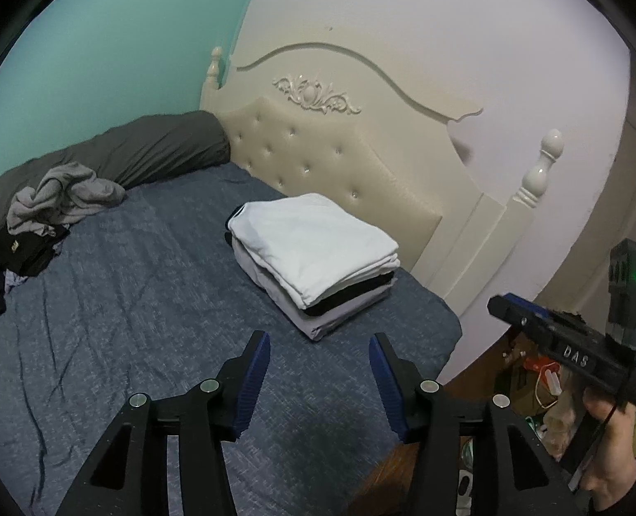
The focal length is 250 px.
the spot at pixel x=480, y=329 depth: 691 millimeters.
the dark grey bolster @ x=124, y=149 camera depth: 673 millimeters.
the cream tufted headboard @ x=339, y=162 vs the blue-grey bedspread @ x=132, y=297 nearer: The blue-grey bedspread.
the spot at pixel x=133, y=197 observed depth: 719 millimeters.
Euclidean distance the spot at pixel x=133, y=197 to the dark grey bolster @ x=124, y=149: 203 millimeters.
